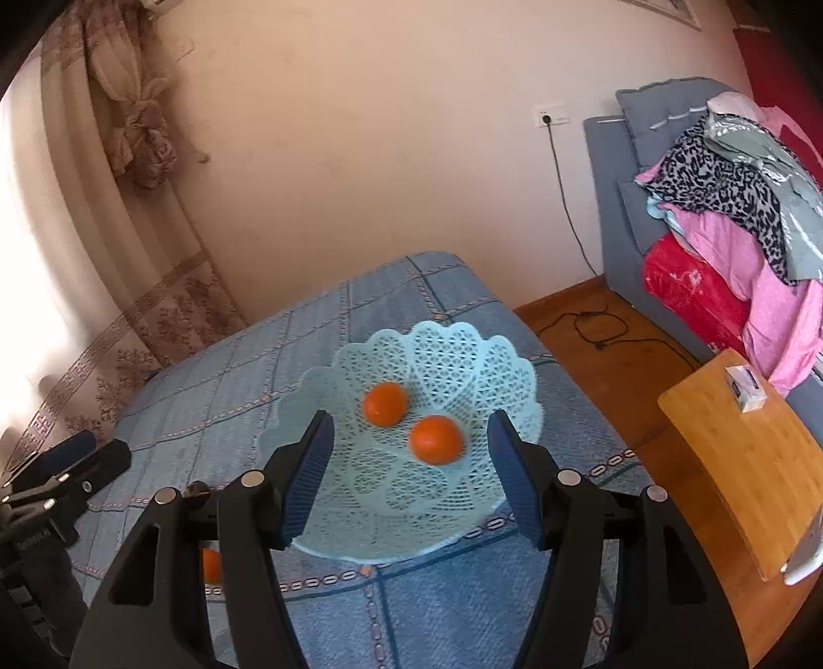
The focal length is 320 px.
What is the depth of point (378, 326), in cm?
40.8
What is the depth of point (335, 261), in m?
1.20
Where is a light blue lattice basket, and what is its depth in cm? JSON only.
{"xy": [384, 505], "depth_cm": 20.8}
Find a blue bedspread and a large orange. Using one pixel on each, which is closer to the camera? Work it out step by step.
Blue bedspread: pixel (458, 604), depth ≈ 13.4 cm
Large orange: pixel (435, 440), depth ≈ 20.6 cm
Comparison: 13.4 < 20.6
Closer to the camera: blue bedspread
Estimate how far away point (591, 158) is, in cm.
106.9
